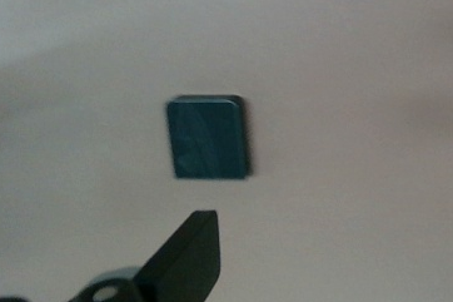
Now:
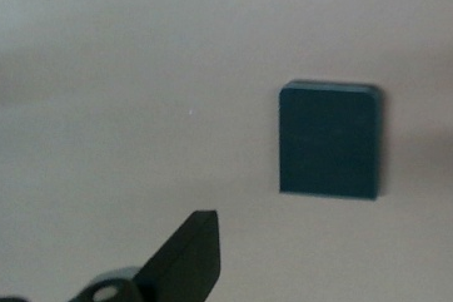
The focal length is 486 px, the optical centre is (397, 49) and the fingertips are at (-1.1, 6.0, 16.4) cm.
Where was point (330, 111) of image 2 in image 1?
[204, 118]
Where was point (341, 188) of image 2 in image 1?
[218, 173]
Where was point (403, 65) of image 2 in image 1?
[257, 81]
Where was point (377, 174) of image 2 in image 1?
[244, 161]
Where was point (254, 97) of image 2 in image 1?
[151, 109]
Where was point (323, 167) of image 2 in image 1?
[204, 158]
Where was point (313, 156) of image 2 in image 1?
[196, 151]
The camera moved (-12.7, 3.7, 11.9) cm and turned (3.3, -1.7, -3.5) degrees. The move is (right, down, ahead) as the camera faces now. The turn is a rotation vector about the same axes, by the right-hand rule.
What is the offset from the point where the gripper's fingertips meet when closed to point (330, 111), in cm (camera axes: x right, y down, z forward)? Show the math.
Same point in image 1: (204, 118)
Lens distortion: small
With the camera's turn undone = (204, 118) rotated by (-3.3, 1.7, 3.5) degrees = (214, 134)
Shift in x = 214 - 330 = -116 px
Pixels from centre = 214 - 397 = -183 px
Depth = (focal length * move right - pixels from centre * move ahead) / shift = (486 * (-12.7) - (-183) * 11.9) / (-116) = (-6172.2 - (-2177.7)) / (-116) = -3994.5 / (-116) = 34.4 cm
Right of the camera = (x - centre x) * depth / focal length = (330 - 397) * 34.4 / 486 = -4.7 cm
Down from the camera = (y - centre y) * depth / focal length = (111 - 49) * 34.4 / 486 = 4.4 cm
From the fingertips = (right, down, depth) - fingertips = (-4.7, 4.4, 34.4) - (-1.1, 6.0, 16.4) = (-3.6, -1.6, 18.0) cm
Would the fingertips close on that exact spot? no
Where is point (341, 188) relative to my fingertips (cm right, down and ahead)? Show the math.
Same point in image 1: (218, 173)
Lens distortion: small
With the camera's turn undone = (218, 173) rotated by (-3.3, 1.7, 3.5) degrees = (223, 191)
Shift in x = 223 - 341 = -118 px
Pixels from centre = 223 - 397 = -174 px
Depth = (focal length * move right - pixels from centre * move ahead) / shift = (486 * (-12.7) - (-174) * 11.9) / (-118) = (-6172.2 - (-2070.6)) / (-118) = -4101.6 / (-118) = 34.8 cm
Right of the camera = (x - centre x) * depth / focal length = (341 - 397) * 34.8 / 486 = -4.0 cm
Down from the camera = (y - centre y) * depth / focal length = (188 - 49) * 34.8 / 486 = 10.0 cm
From the fingertips = (right, down, depth) - fingertips = (-4.0, 10.0, 34.8) - (-1.1, 6.0, 16.4) = (-2.9, 4.0, 18.4) cm
Would the fingertips close on that exact spot? no
